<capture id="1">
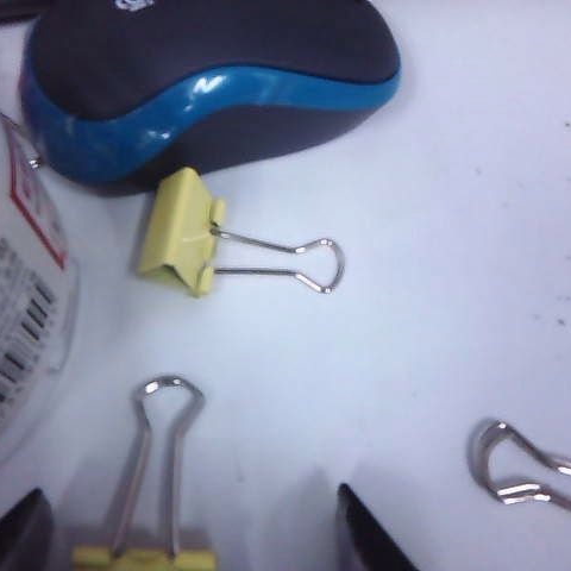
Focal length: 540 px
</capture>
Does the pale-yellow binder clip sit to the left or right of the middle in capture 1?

left

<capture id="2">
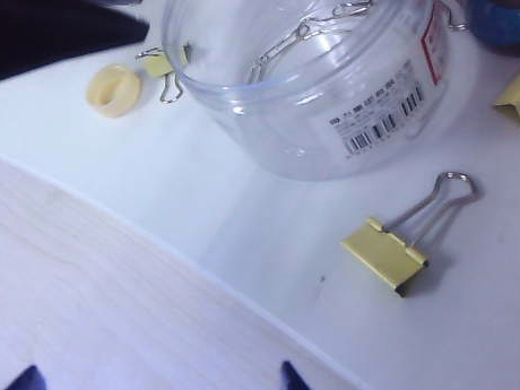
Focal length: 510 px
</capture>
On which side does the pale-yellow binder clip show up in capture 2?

right

